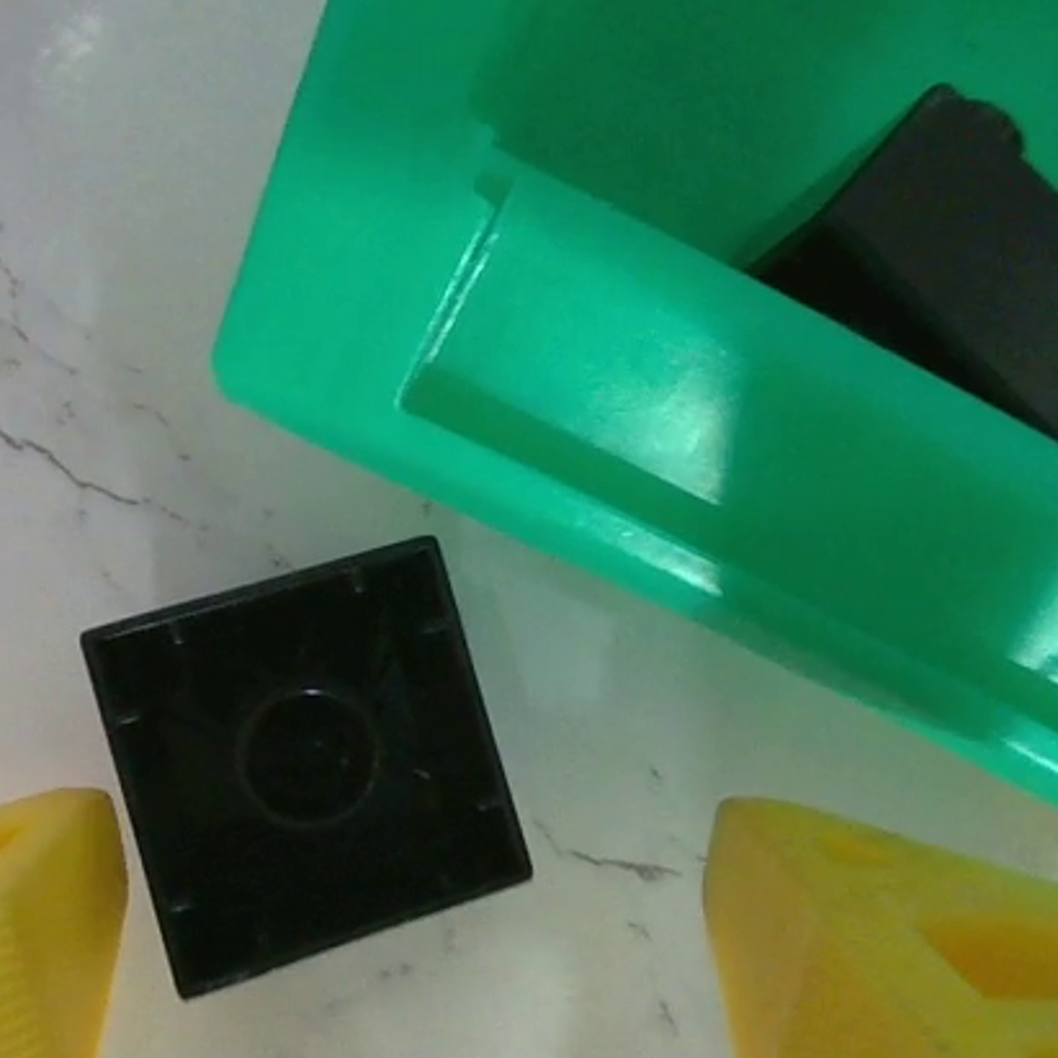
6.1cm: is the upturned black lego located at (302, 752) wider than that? no
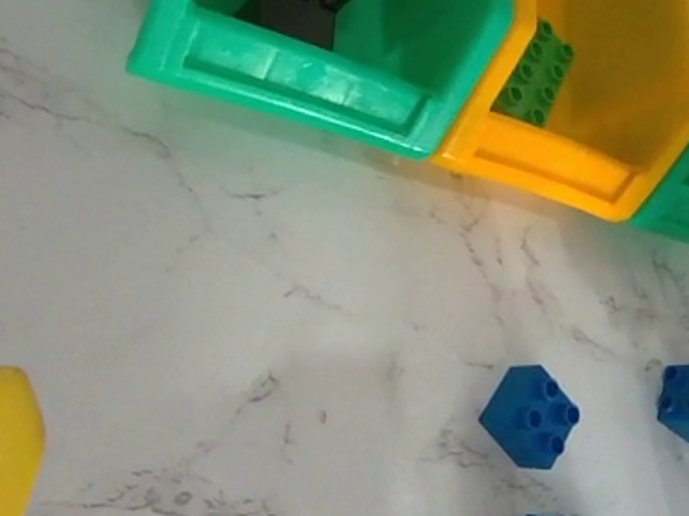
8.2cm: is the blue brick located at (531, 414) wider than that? no
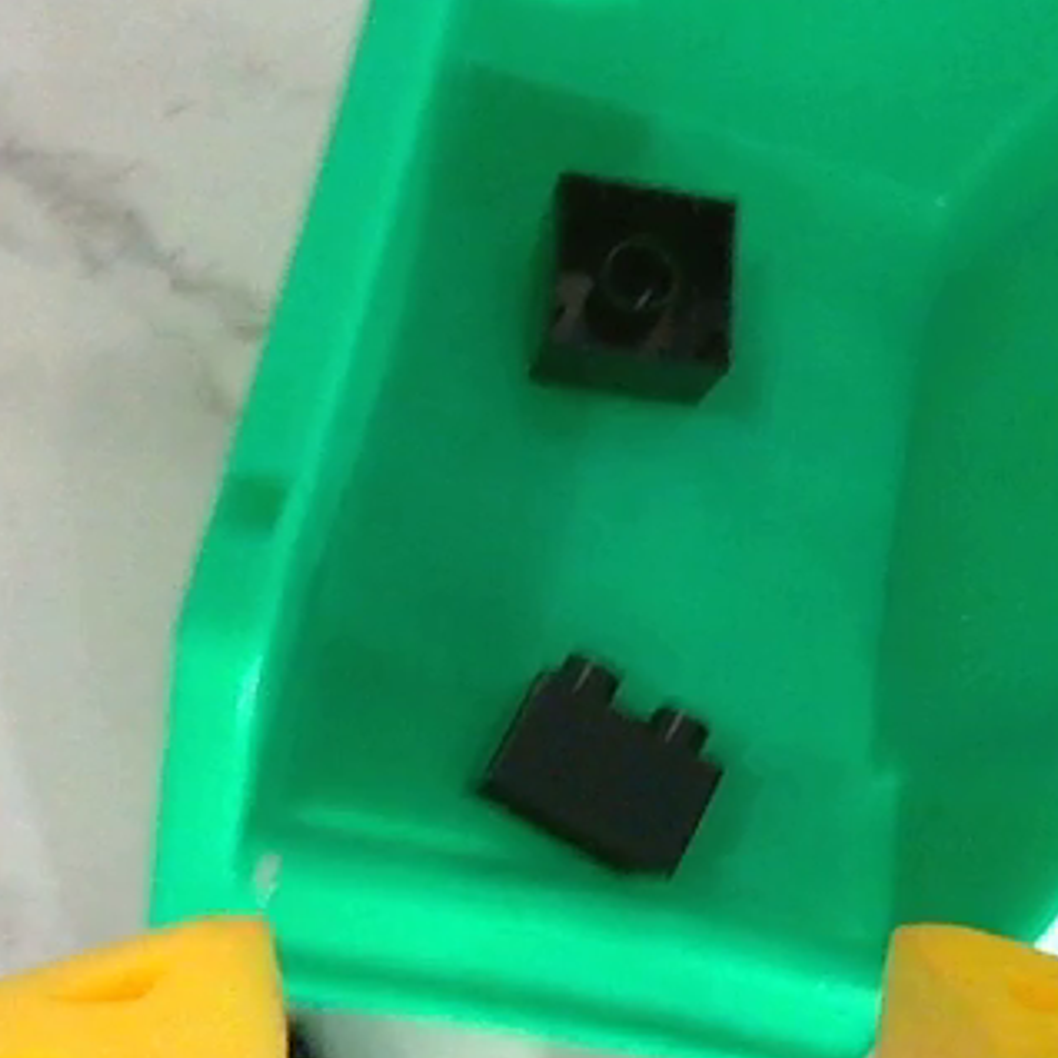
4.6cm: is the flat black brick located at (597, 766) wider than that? no
